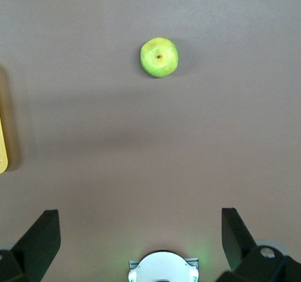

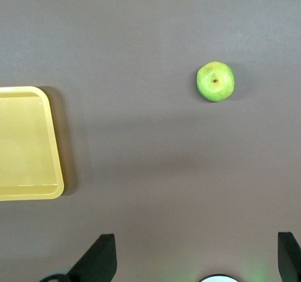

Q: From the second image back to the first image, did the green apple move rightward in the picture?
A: No.
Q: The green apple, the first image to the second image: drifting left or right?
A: Right.
